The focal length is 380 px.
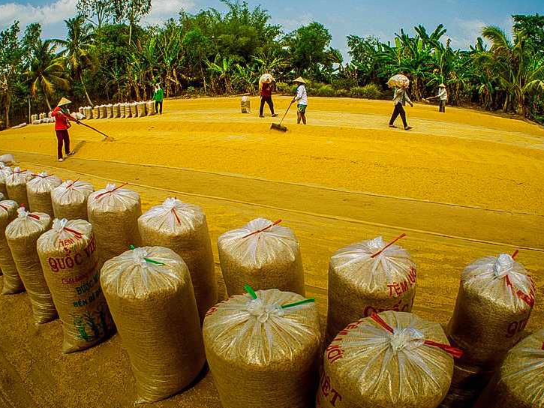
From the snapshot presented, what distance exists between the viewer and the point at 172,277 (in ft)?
8.11

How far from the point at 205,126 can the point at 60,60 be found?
14375 mm

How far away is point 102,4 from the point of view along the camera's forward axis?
30408 millimetres

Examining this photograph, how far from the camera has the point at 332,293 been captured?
7.85 ft

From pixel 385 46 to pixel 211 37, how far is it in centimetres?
1319

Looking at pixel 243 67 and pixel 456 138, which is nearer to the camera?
pixel 456 138

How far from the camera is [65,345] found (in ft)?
11.1

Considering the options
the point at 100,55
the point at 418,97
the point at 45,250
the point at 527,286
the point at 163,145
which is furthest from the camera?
the point at 100,55

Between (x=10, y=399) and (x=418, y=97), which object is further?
(x=418, y=97)

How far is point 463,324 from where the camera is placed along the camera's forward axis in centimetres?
233

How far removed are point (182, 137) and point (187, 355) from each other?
9.75 m

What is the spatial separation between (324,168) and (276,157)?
132 cm

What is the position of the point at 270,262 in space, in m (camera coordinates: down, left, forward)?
(0.39, 0.01, 2.54)

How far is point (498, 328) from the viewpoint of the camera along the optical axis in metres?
2.16

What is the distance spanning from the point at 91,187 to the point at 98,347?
1.81m

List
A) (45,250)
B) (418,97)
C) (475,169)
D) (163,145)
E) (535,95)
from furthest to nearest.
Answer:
(418,97), (535,95), (163,145), (475,169), (45,250)

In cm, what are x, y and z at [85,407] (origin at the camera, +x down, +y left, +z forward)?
(148, 135, 284)

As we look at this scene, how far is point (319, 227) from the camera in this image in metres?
5.61

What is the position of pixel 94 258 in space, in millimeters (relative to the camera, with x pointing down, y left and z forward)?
(458, 1482, 3293)

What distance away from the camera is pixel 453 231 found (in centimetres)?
546

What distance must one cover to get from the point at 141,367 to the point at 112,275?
0.75m

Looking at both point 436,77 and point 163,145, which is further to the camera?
point 436,77

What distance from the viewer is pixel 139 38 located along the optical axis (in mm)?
27161
